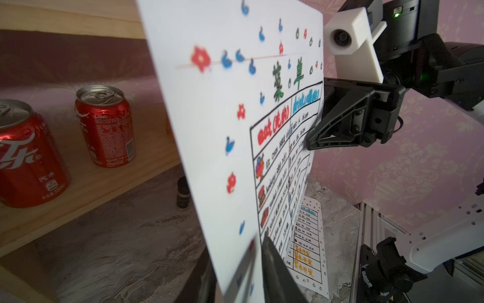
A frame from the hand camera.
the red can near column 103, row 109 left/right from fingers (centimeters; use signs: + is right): -18.3
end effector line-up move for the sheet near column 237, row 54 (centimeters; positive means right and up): (-0.1, 8.9)
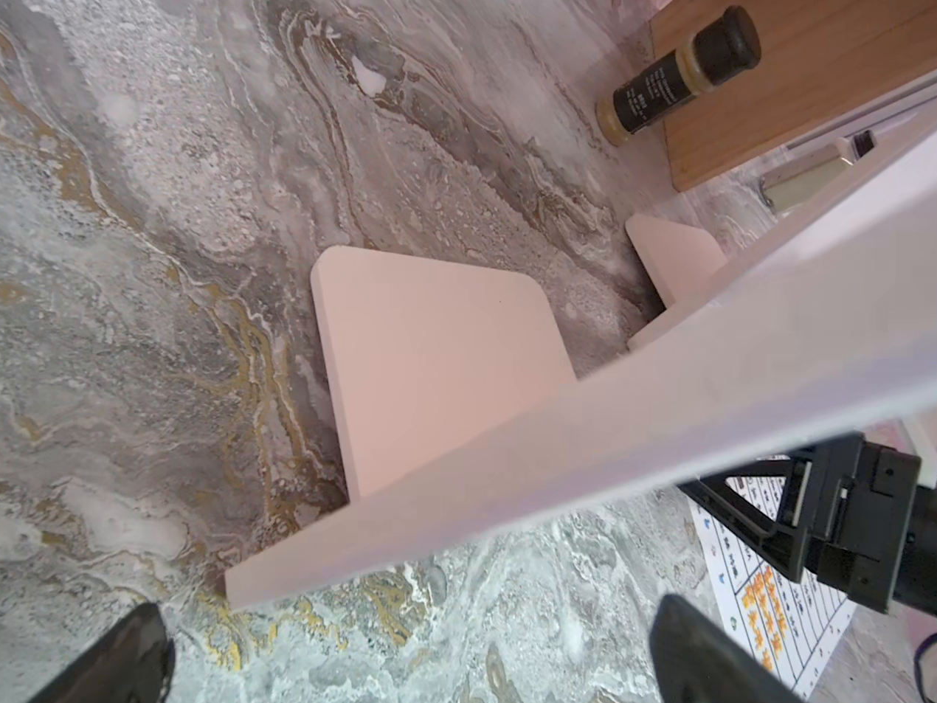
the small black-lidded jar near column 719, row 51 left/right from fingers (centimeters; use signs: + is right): 20.6
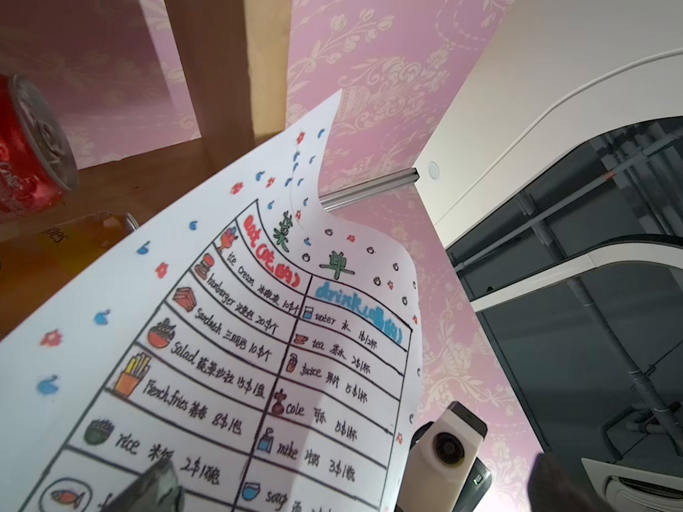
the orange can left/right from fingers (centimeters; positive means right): -23.9
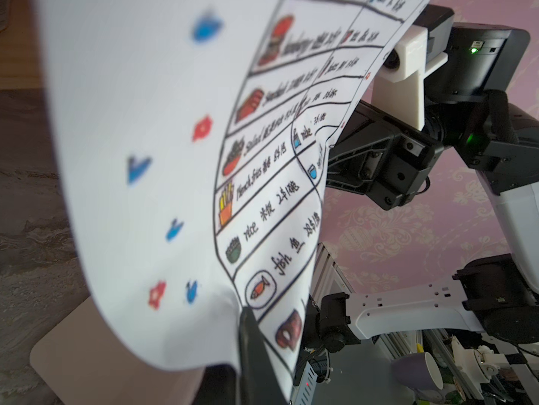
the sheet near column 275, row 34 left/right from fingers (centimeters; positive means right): 0.8
